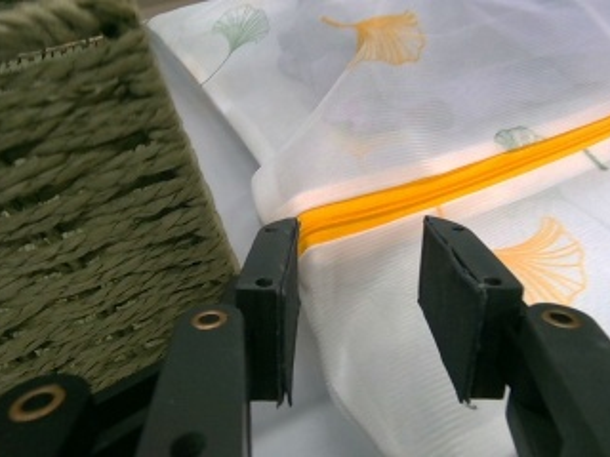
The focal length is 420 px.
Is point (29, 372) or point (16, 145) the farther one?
point (29, 372)

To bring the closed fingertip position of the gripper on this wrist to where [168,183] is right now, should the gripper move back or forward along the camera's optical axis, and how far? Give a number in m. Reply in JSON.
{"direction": "back", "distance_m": 0.021}

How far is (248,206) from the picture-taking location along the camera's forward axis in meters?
0.20

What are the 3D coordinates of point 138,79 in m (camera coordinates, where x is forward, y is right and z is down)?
(0.077, -0.031, -0.028)

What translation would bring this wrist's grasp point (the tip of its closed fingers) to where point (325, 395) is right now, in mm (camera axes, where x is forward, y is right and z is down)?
(12, -7, 43)

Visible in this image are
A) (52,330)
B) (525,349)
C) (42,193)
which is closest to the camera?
(525,349)

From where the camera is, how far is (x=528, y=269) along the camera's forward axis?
0.16 metres

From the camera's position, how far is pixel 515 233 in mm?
170

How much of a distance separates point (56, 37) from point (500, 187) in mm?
173

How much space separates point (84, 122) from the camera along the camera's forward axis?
7.9cm

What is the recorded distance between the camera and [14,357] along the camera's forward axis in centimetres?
10.7

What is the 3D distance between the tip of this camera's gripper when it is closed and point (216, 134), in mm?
171

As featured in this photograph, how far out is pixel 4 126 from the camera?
74mm

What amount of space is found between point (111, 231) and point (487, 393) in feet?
0.28

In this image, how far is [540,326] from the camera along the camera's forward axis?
6.4 centimetres

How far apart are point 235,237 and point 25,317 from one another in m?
0.10

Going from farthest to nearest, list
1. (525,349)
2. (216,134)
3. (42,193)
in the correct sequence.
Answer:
(216,134), (42,193), (525,349)

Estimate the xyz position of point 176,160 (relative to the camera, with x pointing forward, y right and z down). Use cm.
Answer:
(8.9, -2.7, -1.4)

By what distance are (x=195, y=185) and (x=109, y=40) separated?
0.03 meters

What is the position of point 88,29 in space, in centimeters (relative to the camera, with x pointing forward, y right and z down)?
(6.9, -3.6, -3.3)

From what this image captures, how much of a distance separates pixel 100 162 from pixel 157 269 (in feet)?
0.11

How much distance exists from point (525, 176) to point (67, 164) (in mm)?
183

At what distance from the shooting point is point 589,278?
156 millimetres

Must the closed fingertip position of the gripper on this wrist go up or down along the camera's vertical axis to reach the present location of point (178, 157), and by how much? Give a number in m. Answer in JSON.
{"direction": "up", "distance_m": 0.023}

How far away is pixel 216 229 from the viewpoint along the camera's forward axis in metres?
0.11
